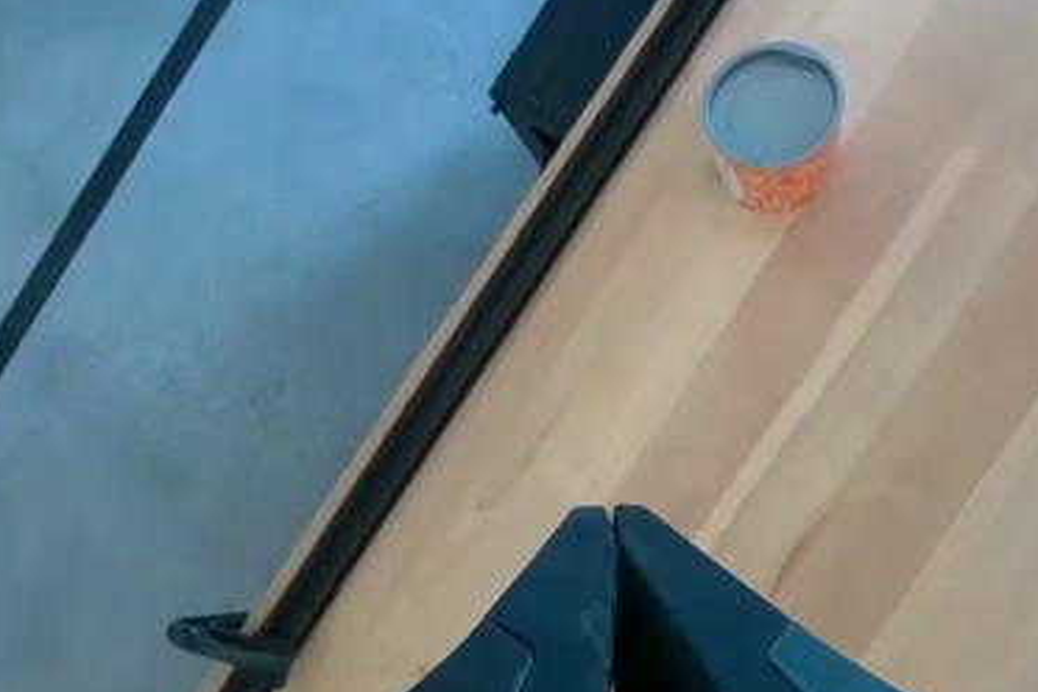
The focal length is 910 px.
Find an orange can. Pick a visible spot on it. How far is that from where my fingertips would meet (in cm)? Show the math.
Where the fingertips would meet: pixel (605, 546), depth ≈ 11.0 cm
Orange can: pixel (777, 85), depth ≈ 42.9 cm
Ahead = object depth - fingertip depth = 42.9 - 11.0 = 31.9 cm
Right of the fingertips ≈ 11.2 cm
Down from the fingertips ≈ -16.4 cm
Straight-line distance = sqrt(ahead^2 + right^2 + down^2) = sqrt(31.9^2 + 11.2^2 + (-16.4)^2) = 37.6 cm
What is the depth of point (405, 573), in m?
0.50
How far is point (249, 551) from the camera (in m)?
1.50
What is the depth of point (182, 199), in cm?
168.9
